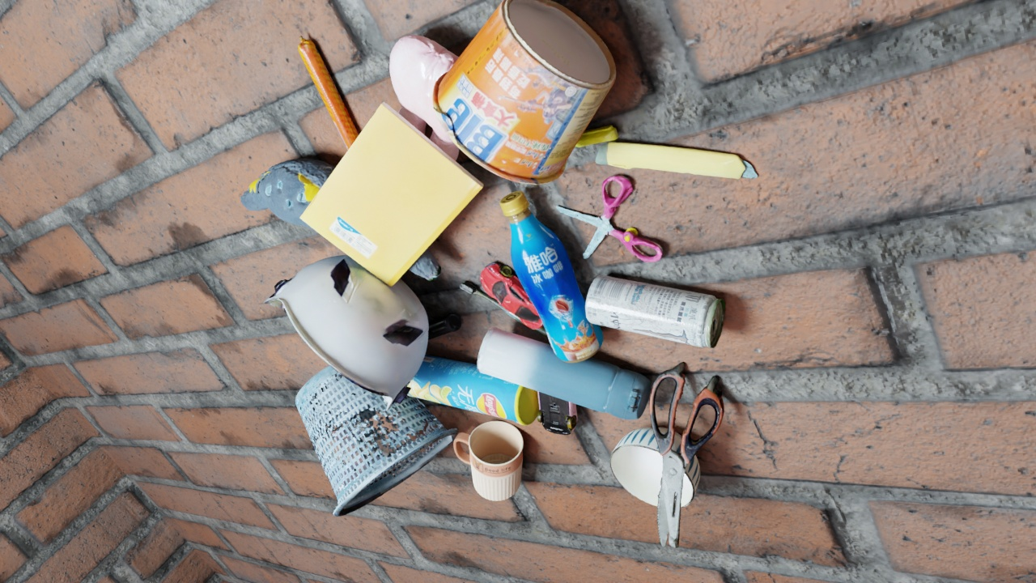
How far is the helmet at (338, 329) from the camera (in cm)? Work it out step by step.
Edge pixels: (281, 280), (413, 378)
True size parallel to the image plane ≈ 22.4 cm
Size in the image = √((413 - 281)² + (378 - 280)²) = 164 px
Focal length ≈ 740 px
Depth = focal length × true size / size in the image = 740 × 22.4 / 164 = 101.1 cm
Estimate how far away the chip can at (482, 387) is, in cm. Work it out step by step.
Edge pixels: (411, 381), (539, 412)
True size parallel to the image plane ≈ 19.4 cm
Size in the image = √((539 - 411)² + (412 - 381)²) = 132 px
Depth = focal length × true size / size in the image = 740 × 19.4 / 132 = 108.8 cm
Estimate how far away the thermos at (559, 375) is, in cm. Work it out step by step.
Edge pixels: (479, 348), (647, 401)
True size parallel to the image plane ≈ 22.5 cm
Size in the image = √((647 - 479)² + (401 - 348)²) = 176 px
Depth = focal length × true size / size in the image = 740 × 22.5 / 176 = 94.6 cm
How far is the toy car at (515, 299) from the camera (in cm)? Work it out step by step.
Edge pixels: (483, 269), (543, 328)
True size parallel to the image plane ≈ 10.9 cm
Size in the image = √((543 - 483)² + (328 - 269)²) = 84 px
Depth = focal length × true size / size in the image = 740 × 10.9 / 84 = 96.0 cm
